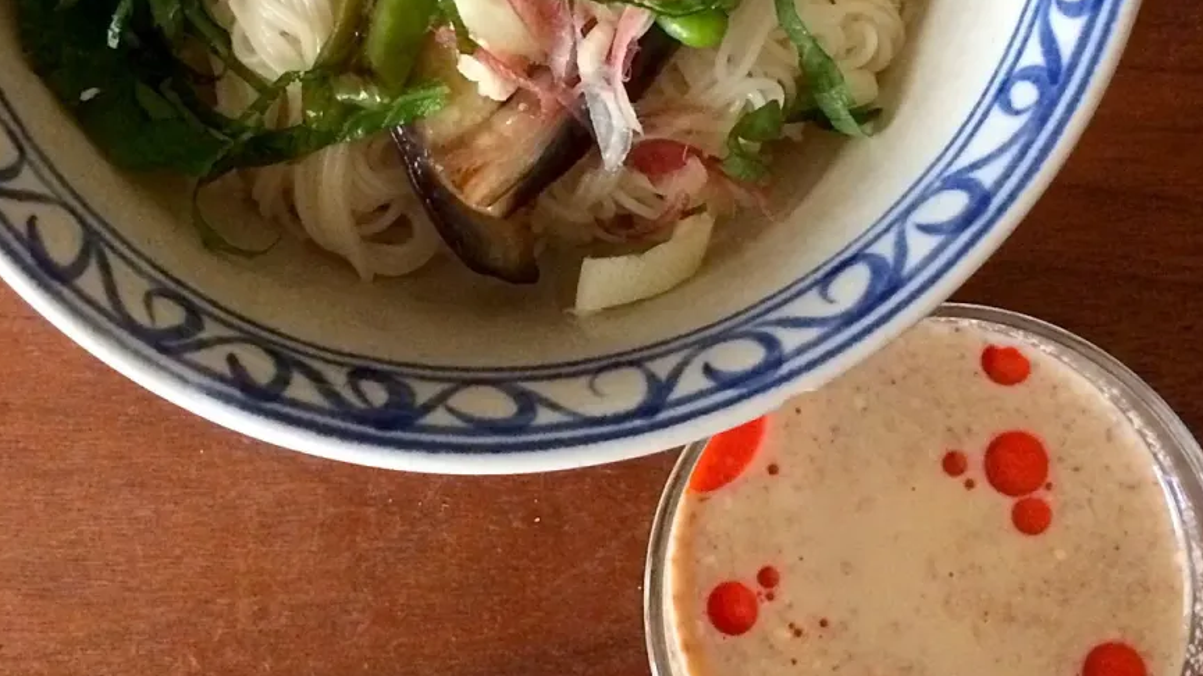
Query: Calculate the distance from the red chili oil droplet at pixel column 726, row 456 to the green herb garnish at pixel column 153, row 35. In centimeters, please.
Result: 11 centimetres.
Query: How long would a straight line from the grilled eggplant slice at pixel column 540, row 148 to pixel column 289, row 212 be? In centimeters, please.
Result: 5 centimetres.
Query: Can you tell how far the red chili oil droplet at pixel column 726, row 456 is from the camera? In centimeters, please.
Result: 34 centimetres.
Query: Tell me the distance from the viewpoint to the grilled eggplant slice at pixel column 540, row 148. In centimeters, please.
Result: 30 centimetres.
Query: Guess how far the green herb garnish at pixel column 153, row 35 is from the lens. In centimeters, please.
Result: 32 centimetres.
Query: what is distance of pixel column 146, row 253 to the camera
In centimeters, please.
Result: 29 centimetres.
Query: Is pixel column 320, row 166 nearer than 40 centimetres to the camera or not? True or false?
Result: True.
Query: Estimate the distance from the camera to pixel column 189, row 327. In centimeters, please.
Result: 29 centimetres.
